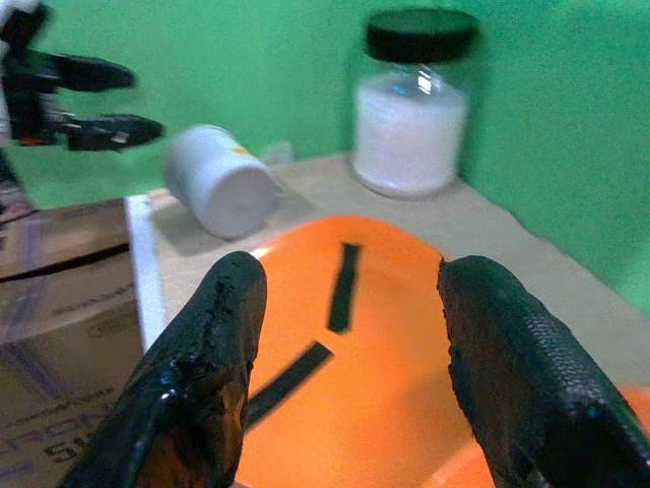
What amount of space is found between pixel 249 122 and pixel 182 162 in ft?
0.368

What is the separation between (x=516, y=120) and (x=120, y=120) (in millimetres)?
334

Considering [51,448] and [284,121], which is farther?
[51,448]

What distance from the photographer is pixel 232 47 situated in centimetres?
40.6

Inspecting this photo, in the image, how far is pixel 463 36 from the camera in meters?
0.342

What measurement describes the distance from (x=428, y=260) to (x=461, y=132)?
148 millimetres

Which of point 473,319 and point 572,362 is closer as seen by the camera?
point 572,362

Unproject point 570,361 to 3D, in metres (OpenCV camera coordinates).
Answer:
(0.036, 0.018, 0.061)

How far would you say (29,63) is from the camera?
11.48 inches

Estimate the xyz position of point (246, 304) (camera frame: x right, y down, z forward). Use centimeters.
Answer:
(-1.5, 1.3, 8.3)

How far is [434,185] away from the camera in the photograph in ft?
1.391

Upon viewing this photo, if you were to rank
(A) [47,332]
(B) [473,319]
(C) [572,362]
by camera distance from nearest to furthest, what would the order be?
(C) [572,362] → (B) [473,319] → (A) [47,332]

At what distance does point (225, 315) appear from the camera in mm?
74

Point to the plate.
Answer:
[376,376]

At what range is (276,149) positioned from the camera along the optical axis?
47.6 cm

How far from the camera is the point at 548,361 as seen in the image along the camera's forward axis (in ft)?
0.201

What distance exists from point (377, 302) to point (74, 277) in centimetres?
54.2

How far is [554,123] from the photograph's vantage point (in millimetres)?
329
